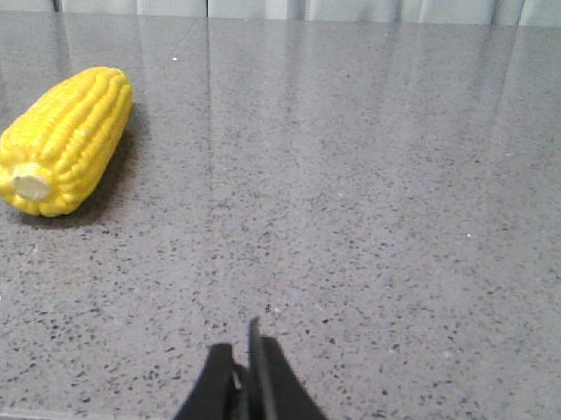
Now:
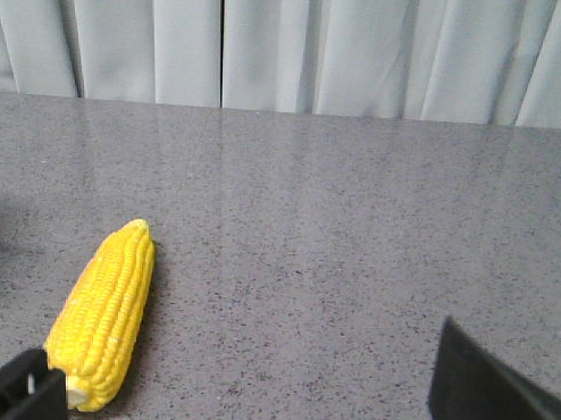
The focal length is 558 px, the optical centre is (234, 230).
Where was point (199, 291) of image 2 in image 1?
[183, 136]
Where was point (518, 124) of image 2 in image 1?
[522, 23]
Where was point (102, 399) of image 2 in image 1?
[69, 195]
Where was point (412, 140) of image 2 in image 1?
[412, 34]
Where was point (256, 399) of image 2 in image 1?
[249, 211]
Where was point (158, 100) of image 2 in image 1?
[140, 12]
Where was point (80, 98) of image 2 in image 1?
[57, 12]
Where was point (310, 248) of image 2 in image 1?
[307, 105]
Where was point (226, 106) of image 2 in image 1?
[212, 16]
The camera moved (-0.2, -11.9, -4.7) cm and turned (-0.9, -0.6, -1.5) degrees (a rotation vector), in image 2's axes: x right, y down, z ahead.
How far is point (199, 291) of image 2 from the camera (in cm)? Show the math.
In image 1: (183, 136)
Lens distortion: small
Without the rotation = (183, 136) rotated by (0.9, 0.6, 1.5) degrees = (191, 126)
Parallax in y = 126 − 291 = -165 px
Pixels from centre = 126 − 230 = -104 px
Depth = (focal length × move down − pixels from centre × move ahead) ÷ parallax = (558 × (-11.9) − (-104) × (-4.7)) ÷ (-165) = (-6640.2 − 488.8) ÷ (-165) = -7129 ÷ (-165) = 43.2 cm
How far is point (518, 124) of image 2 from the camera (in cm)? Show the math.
In image 1: (522, 23)
Lens distortion: small
Without the rotation = (522, 23) rotated by (0.9, 0.6, 1.5) degrees = (537, 20)
Parallax in y = 20 − 124 = -104 px
Pixels from centre = 20 − 230 = -210 px
Depth = (focal length × move down − pixels from centre × move ahead) ÷ parallax = (558 × (-11.9) − (-210) × (-4.7)) ÷ (-104) = (-6640.2 − 987) ÷ (-104) = -7627.2 ÷ (-104) = 73.3 cm
